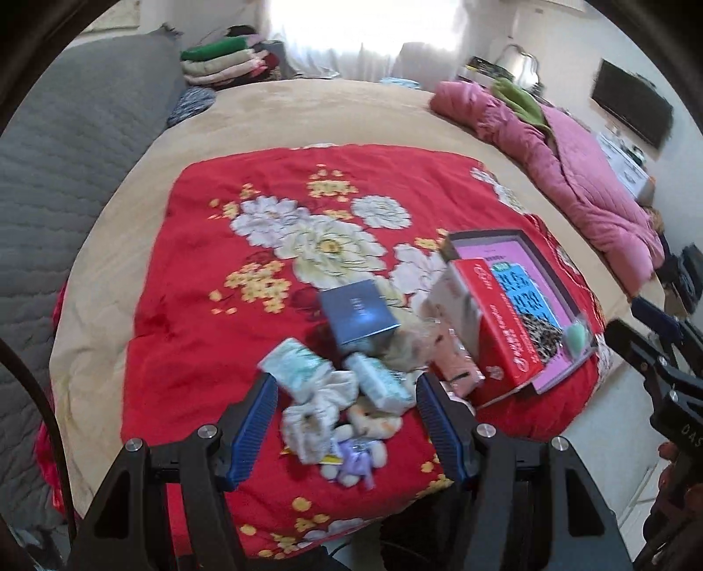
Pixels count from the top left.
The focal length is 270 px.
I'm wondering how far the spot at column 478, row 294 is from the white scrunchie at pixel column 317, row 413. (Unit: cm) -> 22.9 centimetres
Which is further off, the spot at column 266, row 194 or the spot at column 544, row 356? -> the spot at column 266, row 194
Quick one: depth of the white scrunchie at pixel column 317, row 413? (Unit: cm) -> 21.0 centimetres
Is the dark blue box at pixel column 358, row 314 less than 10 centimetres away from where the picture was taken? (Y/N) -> N
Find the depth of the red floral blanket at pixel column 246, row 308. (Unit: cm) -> 35.3 centimetres
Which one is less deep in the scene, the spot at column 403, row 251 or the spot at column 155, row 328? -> the spot at column 155, row 328
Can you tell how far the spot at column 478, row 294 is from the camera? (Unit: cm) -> 30.0 centimetres
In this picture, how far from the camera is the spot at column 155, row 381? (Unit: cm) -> 27.0 centimetres
